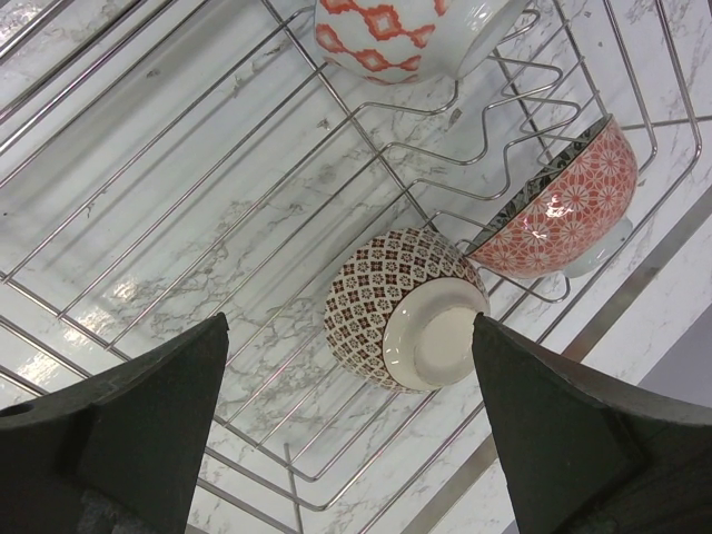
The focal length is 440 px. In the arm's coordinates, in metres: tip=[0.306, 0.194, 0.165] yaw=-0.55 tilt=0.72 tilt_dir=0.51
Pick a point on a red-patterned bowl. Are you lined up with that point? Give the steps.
Red-patterned bowl: at (572, 225)
Going straight down, the gripper lands at: (258, 247)
Error right in the image ≈ 0.136 m
Error up in the image ≈ 0.023 m
Image right, in the arm's axes = (cos(yaw), sin(yaw)) = (cos(-0.55), sin(-0.55)) = (0.853, -0.523)
Image up, in the arm's axes = (-sin(yaw), cos(yaw)) = (0.523, 0.853)
Move = error right * image right + error up * image up = 0.136 * (0.853, -0.523) + 0.023 * (0.523, 0.853) = (0.128, -0.052) m
New position = tip + move = (0.306, 0.194) + (0.128, -0.052) = (0.434, 0.142) m
Distance to move = sqrt(0.128^2 + (-0.052)^2) = 0.138 m
Lined up (within 0.02 m)? 0.138 >= 0.02, so no
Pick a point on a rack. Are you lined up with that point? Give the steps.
Rack: at (26, 117)
Going straight down, the gripper lands at: (258, 247)
Error right in the image ≈ -0.115 m
Error up in the image ≈ 0.078 m
Image right, in the arm's axes = (cos(yaw), sin(yaw)) = (cos(-0.55), sin(-0.55)) = (0.853, -0.523)
Image up, in the arm's axes = (-sin(yaw), cos(yaw)) = (0.523, 0.853)
Move = error right * image right + error up * image up = -0.115 * (0.853, -0.523) + 0.078 * (0.523, 0.853) = (-0.057, 0.127) m
New position = tip + move = (0.306, 0.194) + (-0.057, 0.127) = (0.249, 0.321) m
Distance to move = sqrt((-0.057)^2 + 0.127^2) = 0.139 m
Lined up (within 0.02 m)? 0.139 >= 0.02, so no
